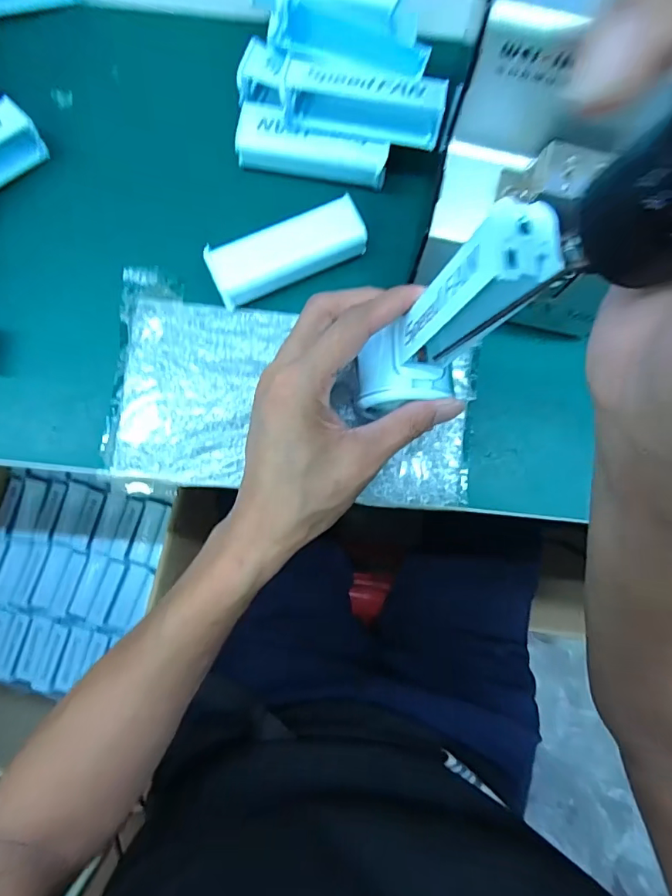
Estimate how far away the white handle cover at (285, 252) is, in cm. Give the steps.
Edge pixels: (212, 281), (364, 223)
Real size ≈ 10.7 cm
Size in the image = √((364 − 212)² + (281 − 223)²) = 163 px
Focal length ≈ 480 px
Depth = focal length × real size ÷ size in the image = 480 × 10.7 ÷ 163 = 31.5 cm
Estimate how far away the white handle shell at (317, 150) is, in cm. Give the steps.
Edge pixels: (235, 133), (388, 158)
Real size ≈ 10.6 cm
Size in the image = √((388 − 235)² + (158 − 133)²) = 155 px
Depth = focal length × real size ÷ size in the image = 480 × 10.6 ÷ 155 = 32.8 cm
